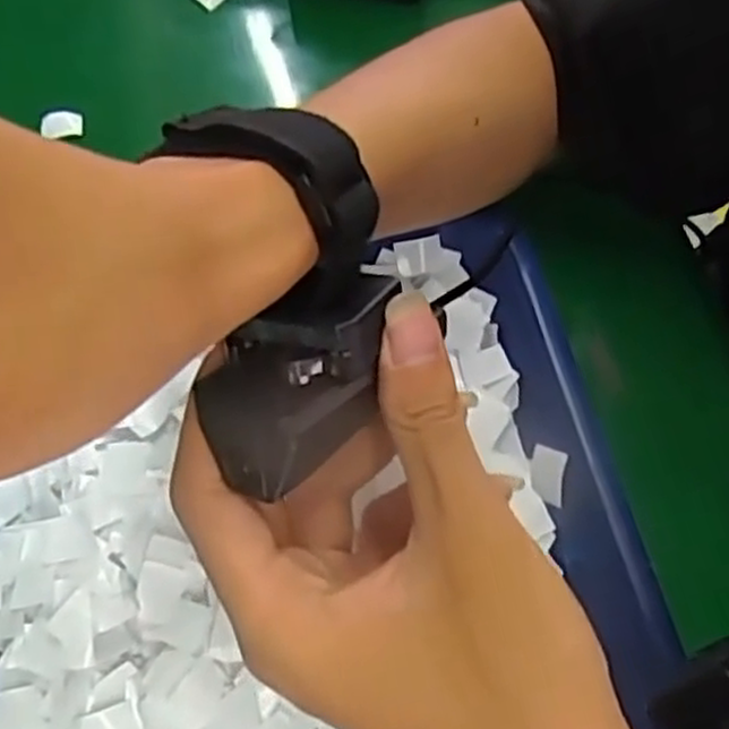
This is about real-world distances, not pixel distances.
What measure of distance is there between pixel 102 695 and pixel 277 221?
0.19m

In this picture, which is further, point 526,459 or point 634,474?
point 634,474

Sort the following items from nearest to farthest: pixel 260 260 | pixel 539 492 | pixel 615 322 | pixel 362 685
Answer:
pixel 260 260 < pixel 362 685 < pixel 539 492 < pixel 615 322

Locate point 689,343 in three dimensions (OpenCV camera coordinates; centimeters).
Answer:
(14.5, -1.0, 37.4)

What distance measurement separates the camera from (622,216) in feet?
1.18

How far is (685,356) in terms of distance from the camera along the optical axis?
375mm

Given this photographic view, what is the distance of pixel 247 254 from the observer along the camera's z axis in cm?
17.0

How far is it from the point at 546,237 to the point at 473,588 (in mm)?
199

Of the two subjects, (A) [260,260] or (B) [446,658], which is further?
(B) [446,658]

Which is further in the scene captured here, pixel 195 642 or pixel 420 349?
pixel 195 642

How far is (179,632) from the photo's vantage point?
298mm

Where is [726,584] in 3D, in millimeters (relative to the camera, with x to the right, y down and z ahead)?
(150, 89, 360)

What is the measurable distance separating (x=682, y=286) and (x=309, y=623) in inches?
9.71

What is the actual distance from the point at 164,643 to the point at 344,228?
175 millimetres

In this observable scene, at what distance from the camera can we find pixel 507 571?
0.20 metres

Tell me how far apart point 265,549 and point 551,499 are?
5.56 inches

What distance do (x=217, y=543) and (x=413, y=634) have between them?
5.1 centimetres

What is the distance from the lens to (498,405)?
13.02 inches

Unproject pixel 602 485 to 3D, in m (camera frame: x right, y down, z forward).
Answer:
(0.085, 0.041, 0.304)

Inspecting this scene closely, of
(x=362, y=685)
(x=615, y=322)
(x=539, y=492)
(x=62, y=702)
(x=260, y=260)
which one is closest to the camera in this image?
(x=260, y=260)

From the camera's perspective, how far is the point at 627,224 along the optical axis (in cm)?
36.2

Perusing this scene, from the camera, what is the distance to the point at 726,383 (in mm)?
373

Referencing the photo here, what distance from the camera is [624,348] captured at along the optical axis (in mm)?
377
